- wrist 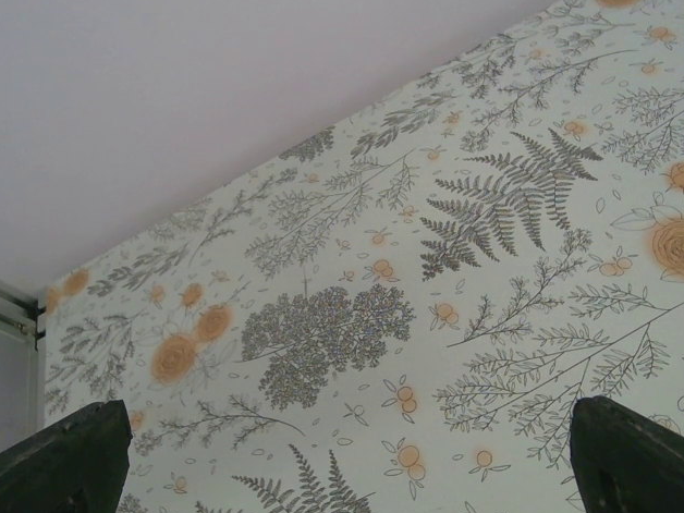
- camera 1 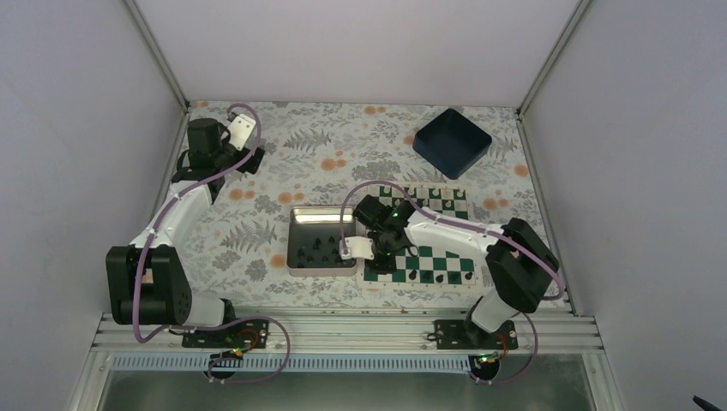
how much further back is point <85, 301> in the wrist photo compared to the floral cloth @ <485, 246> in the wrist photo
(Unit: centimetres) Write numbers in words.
Ten centimetres.
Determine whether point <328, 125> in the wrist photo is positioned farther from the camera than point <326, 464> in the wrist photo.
Yes.
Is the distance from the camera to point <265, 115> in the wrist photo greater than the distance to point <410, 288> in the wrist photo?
Yes.
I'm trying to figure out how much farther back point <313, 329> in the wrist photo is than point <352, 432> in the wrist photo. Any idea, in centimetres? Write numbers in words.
Five centimetres.
